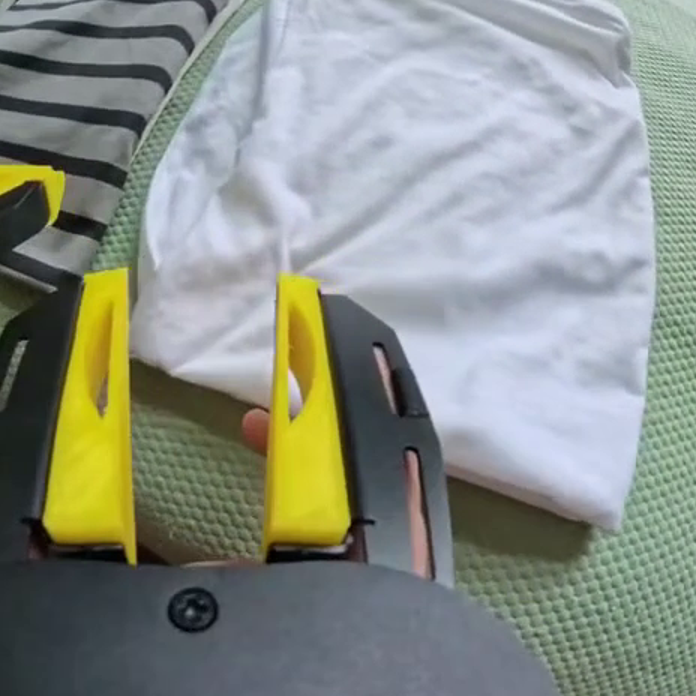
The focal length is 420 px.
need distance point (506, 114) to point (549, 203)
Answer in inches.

They're about 2.4 inches apart.

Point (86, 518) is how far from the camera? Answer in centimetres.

Its depth is about 5.5 centimetres.

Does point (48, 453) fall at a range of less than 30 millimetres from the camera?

no

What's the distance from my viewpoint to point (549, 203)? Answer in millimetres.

Depth: 212 millimetres.

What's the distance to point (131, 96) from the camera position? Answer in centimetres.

Maybe 18.8 centimetres.

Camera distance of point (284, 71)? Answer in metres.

The camera is 0.212 metres from point (284, 71).

